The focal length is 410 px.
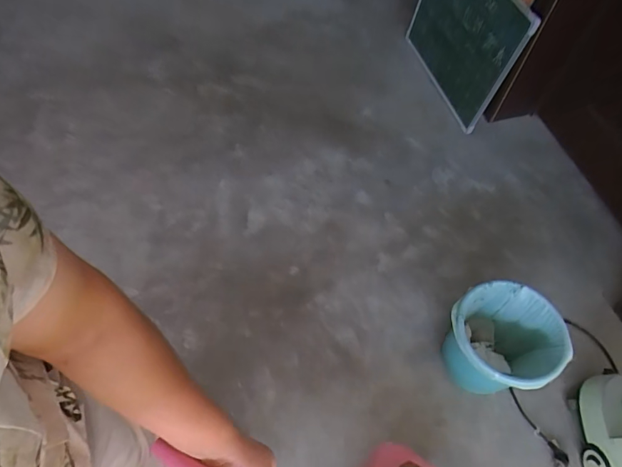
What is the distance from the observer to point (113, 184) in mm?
1619

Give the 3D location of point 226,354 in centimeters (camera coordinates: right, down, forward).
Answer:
(-27.0, 38.5, 129.9)

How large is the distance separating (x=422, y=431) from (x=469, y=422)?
0.136 m

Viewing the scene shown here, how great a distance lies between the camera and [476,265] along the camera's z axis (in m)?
1.397

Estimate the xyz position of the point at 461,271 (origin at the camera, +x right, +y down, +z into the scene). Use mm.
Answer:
(512, 130, 1410)

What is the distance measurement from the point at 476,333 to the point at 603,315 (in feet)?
1.722

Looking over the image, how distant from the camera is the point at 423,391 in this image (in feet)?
3.976

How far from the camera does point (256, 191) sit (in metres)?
1.648

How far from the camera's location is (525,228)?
4.984 ft

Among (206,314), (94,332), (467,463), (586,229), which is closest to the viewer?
(94,332)

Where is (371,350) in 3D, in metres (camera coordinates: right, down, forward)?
(0.190, 0.367, 1.286)

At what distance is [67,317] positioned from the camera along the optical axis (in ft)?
1.055

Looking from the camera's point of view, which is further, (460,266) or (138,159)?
(138,159)

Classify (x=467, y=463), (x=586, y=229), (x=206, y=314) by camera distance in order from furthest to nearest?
(x=586, y=229) → (x=206, y=314) → (x=467, y=463)

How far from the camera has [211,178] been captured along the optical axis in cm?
166.1

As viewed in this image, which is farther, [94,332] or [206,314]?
[206,314]

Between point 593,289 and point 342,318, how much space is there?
2.850ft

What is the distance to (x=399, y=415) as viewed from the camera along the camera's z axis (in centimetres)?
119.9

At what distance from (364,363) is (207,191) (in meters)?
0.885

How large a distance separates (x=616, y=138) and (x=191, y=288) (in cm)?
174.4

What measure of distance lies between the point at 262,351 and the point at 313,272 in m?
0.321

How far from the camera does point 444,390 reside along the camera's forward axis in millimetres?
1208
